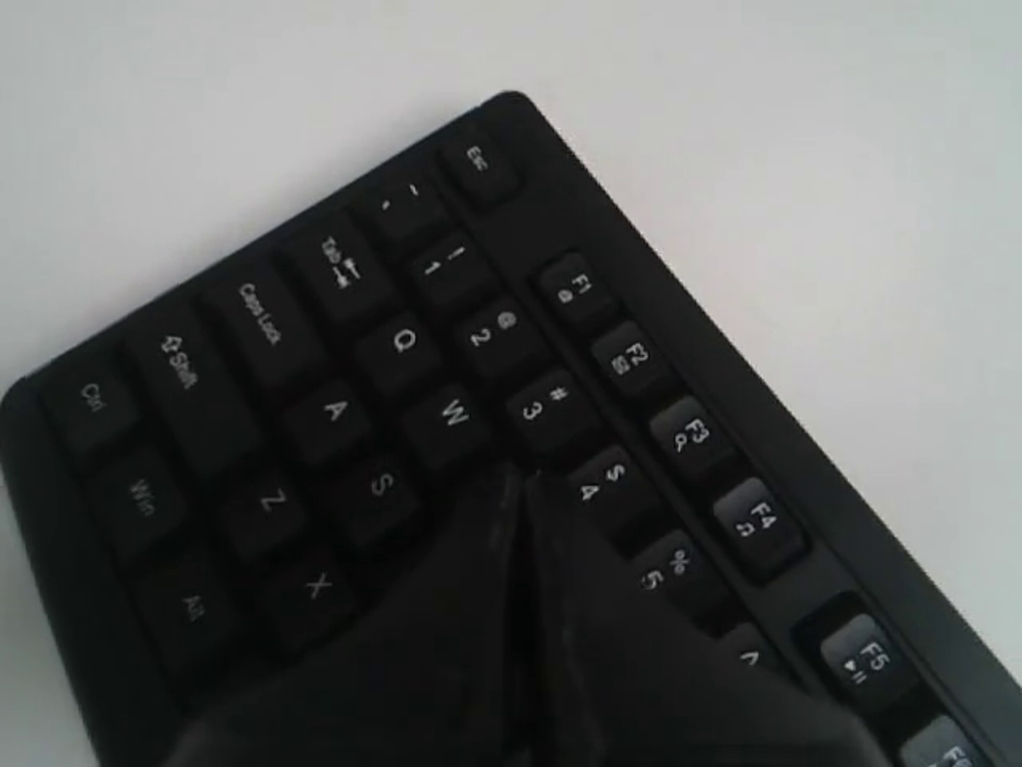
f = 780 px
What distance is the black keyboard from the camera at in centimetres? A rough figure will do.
15 cm.
